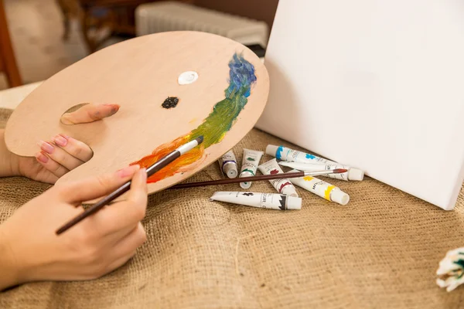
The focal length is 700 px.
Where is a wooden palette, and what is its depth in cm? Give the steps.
Location: (145, 99)
Endpoints: (5, 131), (267, 76)
Size in pixels = sqrt((267 - 5)**2 + (131 - 76)**2) = 268 px
Actual size ~ 37.2 cm
Depth = focal length * actual size / size in pixels = 700 * 37.2 / 268 = 97.2 cm
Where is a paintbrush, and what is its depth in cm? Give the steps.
Location: (259, 178)
Endpoints: (171, 187), (346, 170)
Size in pixels = sqrt((346 - 171)**2 + (187 - 170)**2) = 176 px
Actual size ~ 22.8 cm
Depth = focal length * actual size / size in pixels = 700 * 22.8 / 176 = 90.7 cm
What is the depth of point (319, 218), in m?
0.856
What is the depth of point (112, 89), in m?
0.985
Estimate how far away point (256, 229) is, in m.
0.835
